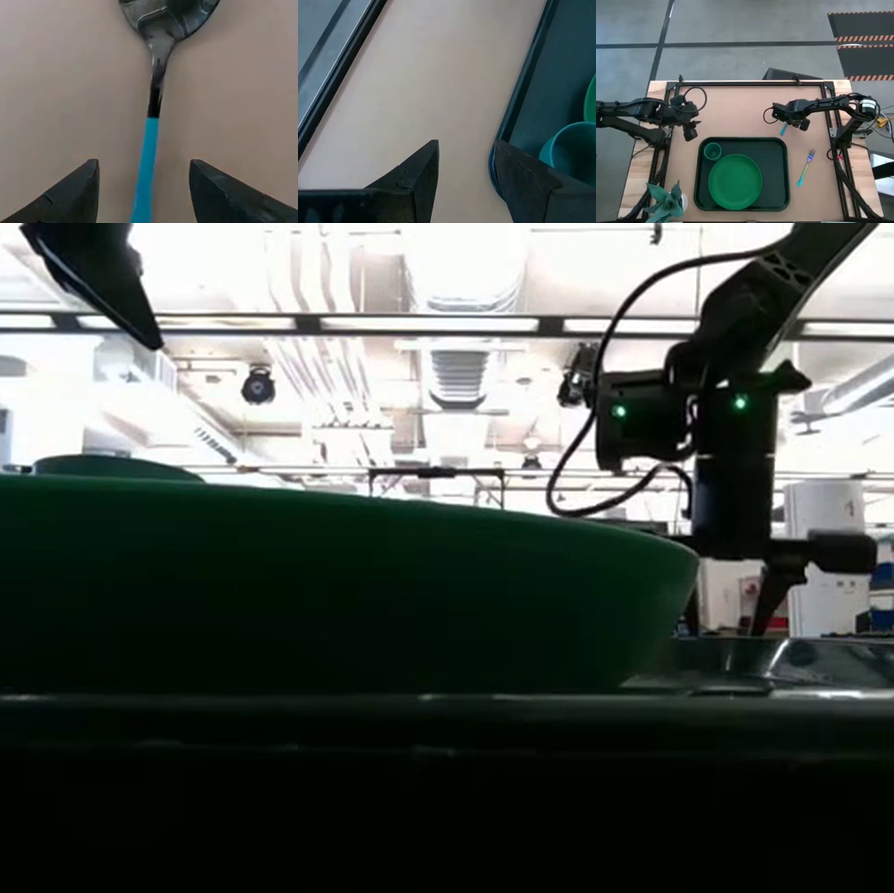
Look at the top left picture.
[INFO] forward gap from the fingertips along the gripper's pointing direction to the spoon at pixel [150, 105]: 20mm
